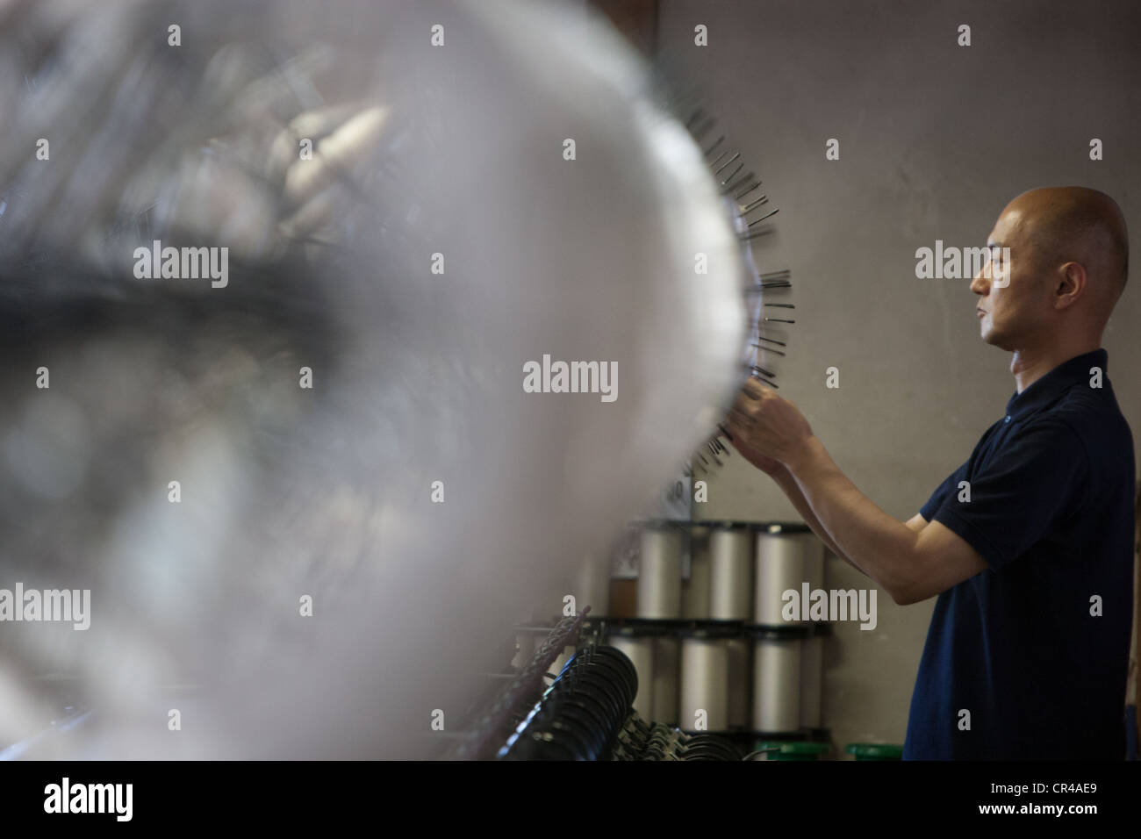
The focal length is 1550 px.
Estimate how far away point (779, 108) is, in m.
2.772
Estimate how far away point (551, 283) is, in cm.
133.2
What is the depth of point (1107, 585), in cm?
141.1
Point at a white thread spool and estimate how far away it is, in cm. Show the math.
Position in the image: (776, 680)
Edge pixels: (775, 732), (777, 631)
Apparent size = √((777 − 775)² + (732 − 631)²) = 101 px
Physical size ≈ 16.5 cm
Depth = focal length × physical size / apparent size = 1550 × 16.5 / 101 = 253.2 cm
